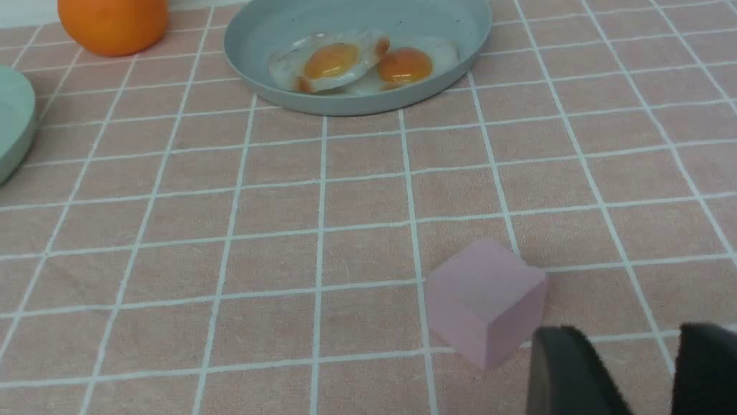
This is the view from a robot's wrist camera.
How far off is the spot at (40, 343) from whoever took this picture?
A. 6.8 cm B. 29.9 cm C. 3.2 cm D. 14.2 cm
B
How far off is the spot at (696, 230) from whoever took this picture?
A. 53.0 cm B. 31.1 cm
B
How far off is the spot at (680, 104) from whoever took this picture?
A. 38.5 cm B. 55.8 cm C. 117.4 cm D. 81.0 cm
A
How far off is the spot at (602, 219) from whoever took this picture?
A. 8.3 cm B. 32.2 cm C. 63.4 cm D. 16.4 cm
B
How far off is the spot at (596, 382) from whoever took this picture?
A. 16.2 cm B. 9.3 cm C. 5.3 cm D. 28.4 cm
B
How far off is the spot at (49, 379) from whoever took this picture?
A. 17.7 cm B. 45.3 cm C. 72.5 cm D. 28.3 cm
D
